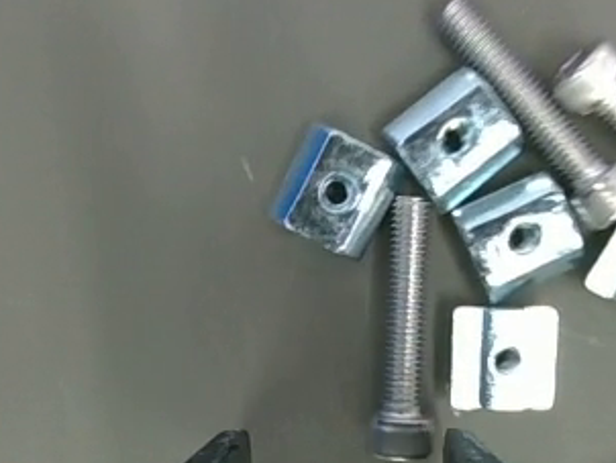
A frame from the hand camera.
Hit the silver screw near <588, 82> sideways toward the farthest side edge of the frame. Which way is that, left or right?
left
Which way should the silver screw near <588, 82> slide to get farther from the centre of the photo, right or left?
right
